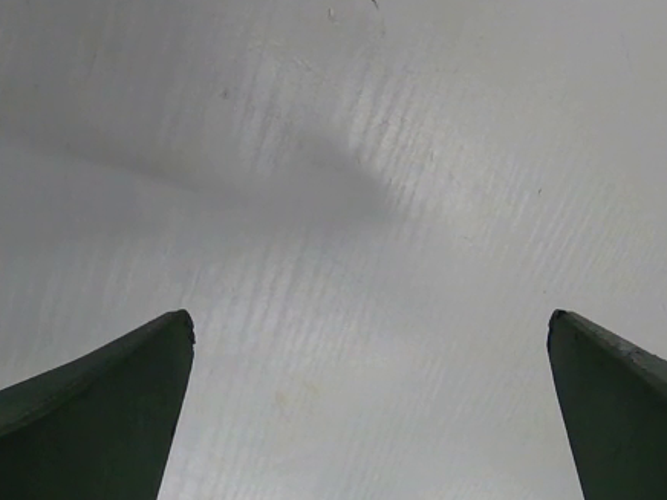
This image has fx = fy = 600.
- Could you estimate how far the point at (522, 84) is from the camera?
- About 19.0 cm
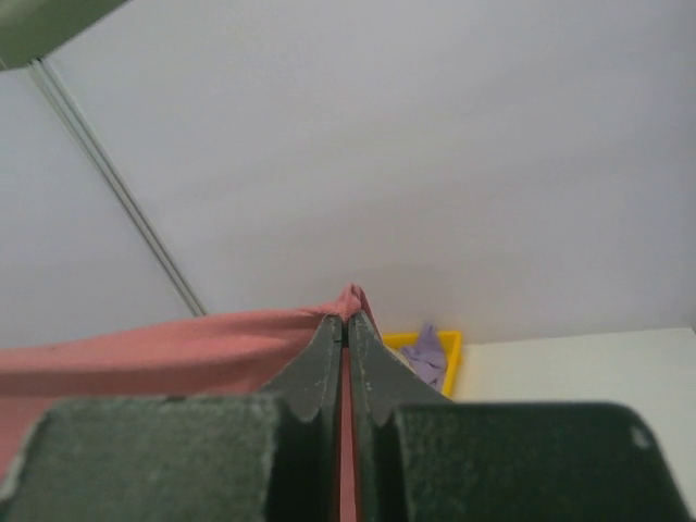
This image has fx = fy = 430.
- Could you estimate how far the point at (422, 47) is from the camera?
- About 68.7 cm
